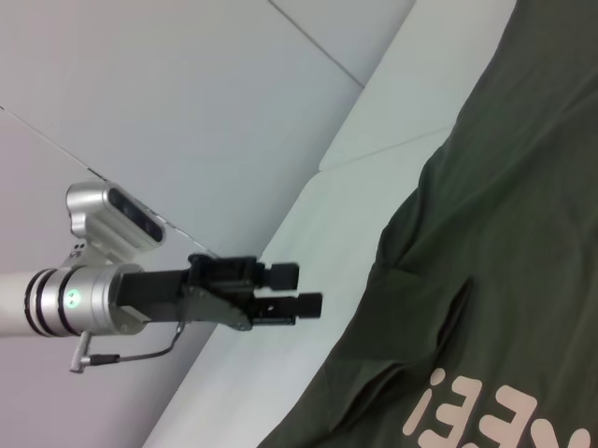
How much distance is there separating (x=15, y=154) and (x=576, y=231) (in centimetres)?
76.4

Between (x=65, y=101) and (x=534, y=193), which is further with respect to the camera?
(x=65, y=101)

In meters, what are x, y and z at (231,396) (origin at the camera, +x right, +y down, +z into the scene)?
(-0.088, 0.204, 0.684)

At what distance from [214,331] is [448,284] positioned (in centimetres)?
54.1

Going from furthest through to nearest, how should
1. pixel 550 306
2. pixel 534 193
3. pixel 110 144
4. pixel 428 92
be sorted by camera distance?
pixel 110 144, pixel 428 92, pixel 534 193, pixel 550 306

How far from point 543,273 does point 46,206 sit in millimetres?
727

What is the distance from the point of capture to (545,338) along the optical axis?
33.9cm

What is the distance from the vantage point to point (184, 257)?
0.944 m

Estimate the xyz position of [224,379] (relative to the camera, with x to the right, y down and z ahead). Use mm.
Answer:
(-103, 198, 734)

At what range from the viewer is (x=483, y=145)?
0.525 meters

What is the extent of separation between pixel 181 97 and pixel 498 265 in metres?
0.665

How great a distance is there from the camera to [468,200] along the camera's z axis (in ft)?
1.548

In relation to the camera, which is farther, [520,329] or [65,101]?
[65,101]

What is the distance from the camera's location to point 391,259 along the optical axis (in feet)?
1.692

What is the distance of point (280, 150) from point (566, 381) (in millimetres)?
752

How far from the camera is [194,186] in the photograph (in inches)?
37.21

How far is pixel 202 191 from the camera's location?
3.120 feet

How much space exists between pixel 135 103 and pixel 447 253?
2.028 feet

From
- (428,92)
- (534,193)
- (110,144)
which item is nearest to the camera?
(534,193)

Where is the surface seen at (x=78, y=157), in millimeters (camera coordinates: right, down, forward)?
(-345, -106, 870)

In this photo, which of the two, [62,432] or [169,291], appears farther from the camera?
[62,432]

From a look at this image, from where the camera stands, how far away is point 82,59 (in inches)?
34.04

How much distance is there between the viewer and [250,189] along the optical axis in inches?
38.82
